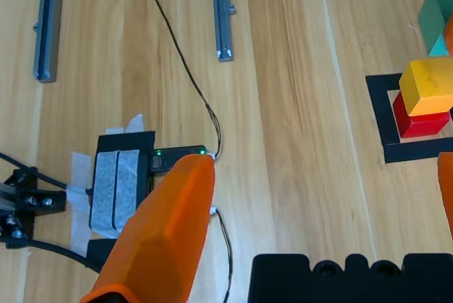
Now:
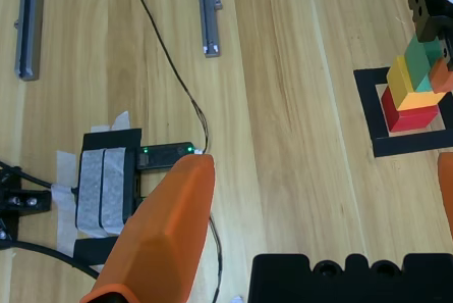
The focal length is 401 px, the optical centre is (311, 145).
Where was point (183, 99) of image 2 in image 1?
[197, 102]
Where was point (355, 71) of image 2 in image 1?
[367, 77]
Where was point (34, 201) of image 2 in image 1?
[49, 201]
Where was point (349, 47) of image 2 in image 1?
[361, 53]
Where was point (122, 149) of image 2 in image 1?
[136, 151]
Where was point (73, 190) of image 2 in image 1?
[88, 191]
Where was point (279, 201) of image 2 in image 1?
[290, 205]
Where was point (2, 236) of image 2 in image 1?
[18, 235]
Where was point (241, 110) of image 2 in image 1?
[254, 114]
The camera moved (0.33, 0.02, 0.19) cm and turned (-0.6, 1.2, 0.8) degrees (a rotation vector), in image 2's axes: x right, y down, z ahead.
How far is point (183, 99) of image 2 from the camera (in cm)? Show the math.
In image 1: (197, 102)
Lens distortion: small
Without the rotation = (197, 102) rotated by (0.6, -1.2, -0.8) degrees = (187, 99)
Disparity in x = 187 − 183 = 4 px, too small to triangulate
Depth ≈ 41.5 cm
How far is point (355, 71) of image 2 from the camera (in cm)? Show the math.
In image 1: (367, 77)
Lens distortion: small
Without the rotation = (367, 77) rotated by (0.6, -1.2, -0.8) degrees = (358, 72)
Disparity in x = 358 − 355 = 3 px, too small to triangulate
Depth ≈ 43.9 cm
